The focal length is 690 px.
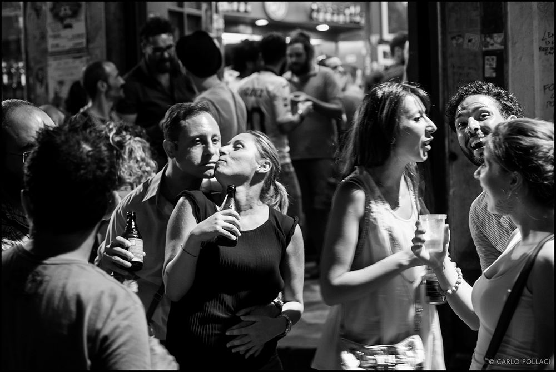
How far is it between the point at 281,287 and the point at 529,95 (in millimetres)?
2469

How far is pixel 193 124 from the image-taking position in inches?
127

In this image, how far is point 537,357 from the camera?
1.99 meters

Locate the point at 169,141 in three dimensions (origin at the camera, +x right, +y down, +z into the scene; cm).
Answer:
(-51, -21, 327)

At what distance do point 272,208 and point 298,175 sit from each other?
12.4ft

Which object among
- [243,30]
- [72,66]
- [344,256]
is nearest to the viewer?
[344,256]

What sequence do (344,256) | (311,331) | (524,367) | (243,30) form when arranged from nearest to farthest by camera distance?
(524,367) → (344,256) → (311,331) → (243,30)

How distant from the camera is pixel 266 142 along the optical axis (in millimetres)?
3039

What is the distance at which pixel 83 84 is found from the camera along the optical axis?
5902 mm

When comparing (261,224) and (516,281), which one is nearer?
(516,281)

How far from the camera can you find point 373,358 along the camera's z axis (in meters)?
2.49

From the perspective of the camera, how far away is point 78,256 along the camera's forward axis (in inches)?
71.7

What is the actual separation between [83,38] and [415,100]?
484 centimetres

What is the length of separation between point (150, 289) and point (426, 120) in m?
1.48

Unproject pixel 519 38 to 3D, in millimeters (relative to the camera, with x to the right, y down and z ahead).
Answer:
(1574, -964, 4496)

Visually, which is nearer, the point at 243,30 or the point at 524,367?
the point at 524,367

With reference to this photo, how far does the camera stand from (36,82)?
7.20 m

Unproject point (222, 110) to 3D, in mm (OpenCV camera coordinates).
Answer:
(-386, -518, 4766)

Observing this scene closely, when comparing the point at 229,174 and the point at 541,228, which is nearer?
the point at 541,228

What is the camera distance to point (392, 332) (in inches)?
99.5

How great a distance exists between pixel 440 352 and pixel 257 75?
13.6 ft

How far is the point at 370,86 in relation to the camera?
8844 mm

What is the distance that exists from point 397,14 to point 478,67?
13182 millimetres
